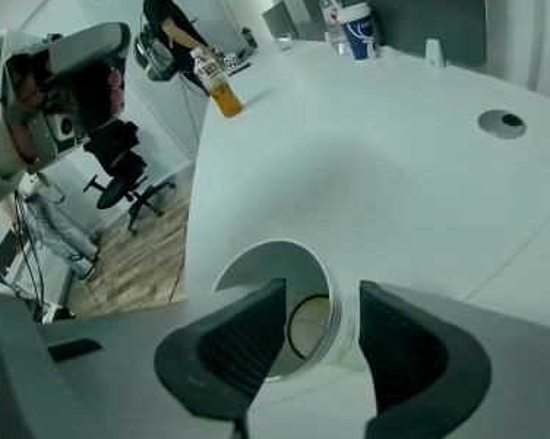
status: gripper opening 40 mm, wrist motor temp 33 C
Is the spot at (x=468, y=278) less than 0.07 metres away from where the picture was taken?
Answer:
Nope
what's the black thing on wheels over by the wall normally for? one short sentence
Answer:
It's an office chair, used for sitting at a desk.
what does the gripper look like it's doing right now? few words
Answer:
Reaching for a white cup
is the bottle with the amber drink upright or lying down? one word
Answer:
Upright
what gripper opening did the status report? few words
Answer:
40 mm
